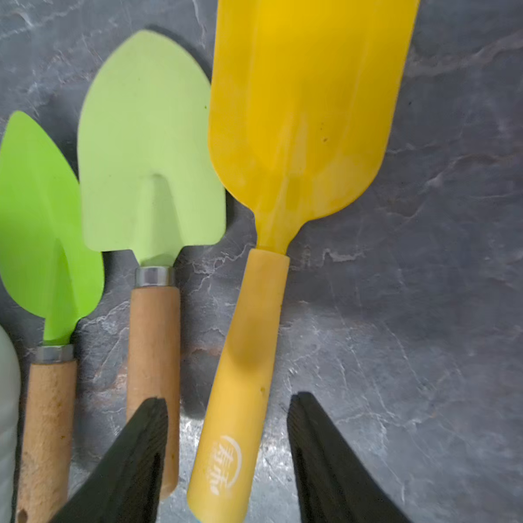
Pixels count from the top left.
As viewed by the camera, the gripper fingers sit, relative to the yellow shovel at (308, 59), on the left.
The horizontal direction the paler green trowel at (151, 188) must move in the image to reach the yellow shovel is right.
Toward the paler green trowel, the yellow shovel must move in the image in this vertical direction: down.
